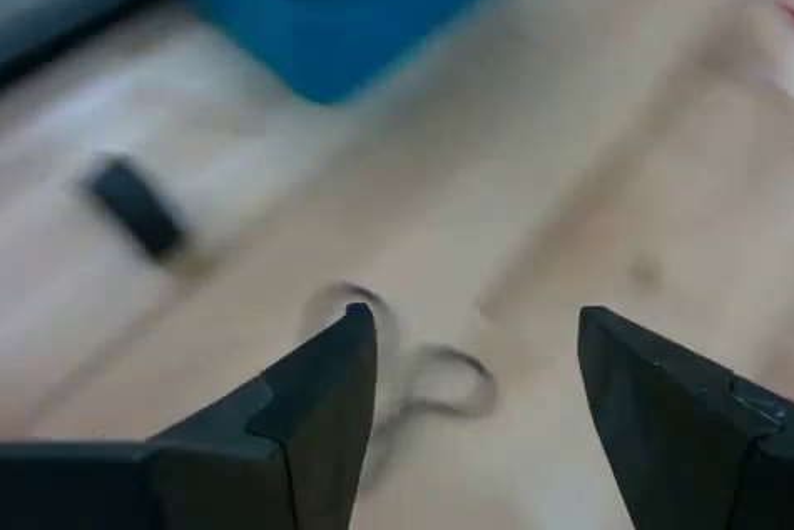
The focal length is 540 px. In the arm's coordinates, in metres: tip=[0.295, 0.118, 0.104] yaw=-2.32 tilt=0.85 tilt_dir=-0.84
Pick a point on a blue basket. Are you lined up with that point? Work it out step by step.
Blue basket: pixel (328, 27)
Spot straight below the gripper: (428, 422)
Error right in the picture ~ -0.046 m
Error up in the picture ~ 0.138 m
Picture right, in the arm's axes = (cos(yaw), sin(yaw)) = (cos(-2.32), sin(-2.32)) = (-0.681, -0.732)
Picture up, in the arm's axes = (-sin(yaw), cos(yaw)) = (0.732, -0.681)
Move = error right * picture right + error up * picture up = -0.046 * (-0.681, -0.732) + 0.138 * (0.732, -0.681) = (0.132, -0.060) m
New position = tip + move = (0.295, 0.118) + (0.132, -0.060) = (0.427, 0.058) m
Length of the move = sqrt(0.132**2 + (-0.060)**2) = 0.145 m
Lined up (within 0.02 m)? 0.145 >= 0.02, so no
